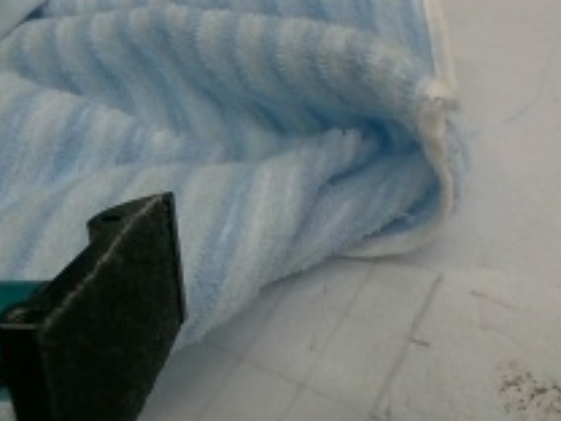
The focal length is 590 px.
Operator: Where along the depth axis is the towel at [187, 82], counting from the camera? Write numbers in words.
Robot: Twenty-one centimetres
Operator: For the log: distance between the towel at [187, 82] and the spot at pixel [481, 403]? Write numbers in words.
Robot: Fourteen centimetres
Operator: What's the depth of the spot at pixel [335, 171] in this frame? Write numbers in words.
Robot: Eighteen centimetres
